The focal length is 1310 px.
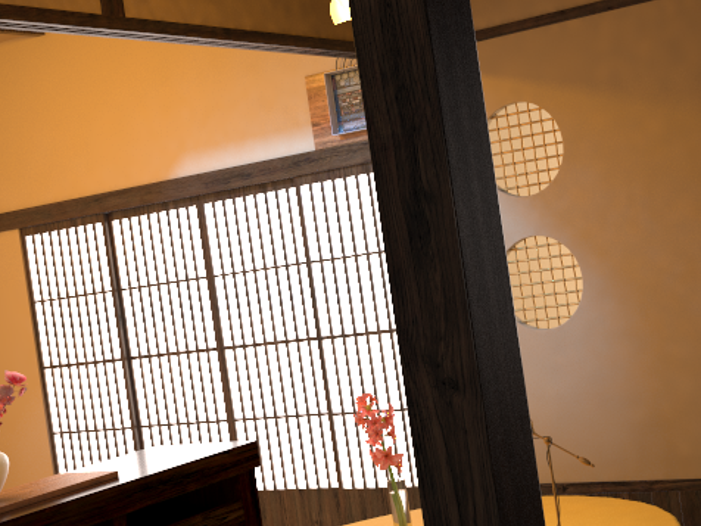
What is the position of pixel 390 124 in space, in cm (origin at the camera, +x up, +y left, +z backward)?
(16, -5, -153)

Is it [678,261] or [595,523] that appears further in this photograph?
[678,261]

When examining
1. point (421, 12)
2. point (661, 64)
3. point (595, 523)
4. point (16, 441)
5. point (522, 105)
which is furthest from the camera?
point (16, 441)

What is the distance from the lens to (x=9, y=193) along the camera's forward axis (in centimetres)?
761

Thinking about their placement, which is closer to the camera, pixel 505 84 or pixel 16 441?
pixel 505 84

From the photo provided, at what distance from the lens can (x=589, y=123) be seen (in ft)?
18.2

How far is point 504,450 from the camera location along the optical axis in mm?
1521

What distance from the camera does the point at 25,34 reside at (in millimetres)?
7263

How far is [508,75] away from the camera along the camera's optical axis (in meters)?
5.75

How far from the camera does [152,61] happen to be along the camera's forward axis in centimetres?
692

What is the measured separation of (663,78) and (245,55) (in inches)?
87.1

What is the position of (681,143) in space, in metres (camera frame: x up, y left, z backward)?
(0.49, -1.37, -5.33)

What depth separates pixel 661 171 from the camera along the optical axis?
5387mm

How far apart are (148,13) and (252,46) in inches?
24.5

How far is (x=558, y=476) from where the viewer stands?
5.78m

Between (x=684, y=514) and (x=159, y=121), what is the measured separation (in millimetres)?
3350

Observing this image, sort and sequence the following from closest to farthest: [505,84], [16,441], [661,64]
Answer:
[661,64], [505,84], [16,441]

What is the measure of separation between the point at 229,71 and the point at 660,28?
7.54 ft

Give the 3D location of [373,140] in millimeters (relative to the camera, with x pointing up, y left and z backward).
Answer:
(145, -28, -1547)

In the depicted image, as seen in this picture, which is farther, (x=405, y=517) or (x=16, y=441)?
(x=16, y=441)

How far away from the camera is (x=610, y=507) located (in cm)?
396

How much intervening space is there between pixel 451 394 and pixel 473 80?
0.38 meters

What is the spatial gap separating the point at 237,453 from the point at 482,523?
10.3 ft
